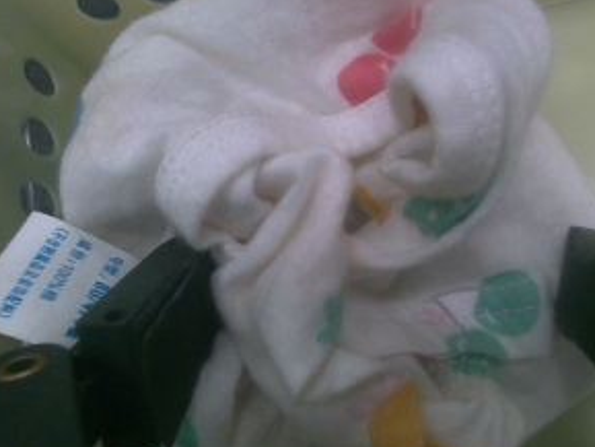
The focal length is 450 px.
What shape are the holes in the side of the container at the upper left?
Round or oval
what depth is the spot at (116,270) at
Measure in mm.
81
From where this photo was taken, how far away is the spot at (159,130), in mm?
74
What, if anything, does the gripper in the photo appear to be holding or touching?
Its left jaw appears to be touching a white patterned piece of fabric with a label.
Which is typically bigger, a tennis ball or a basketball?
A basketball
How far from the camera would you say the cloth at (324,134) is, in mm?
73
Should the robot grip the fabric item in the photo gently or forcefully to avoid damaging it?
Gently
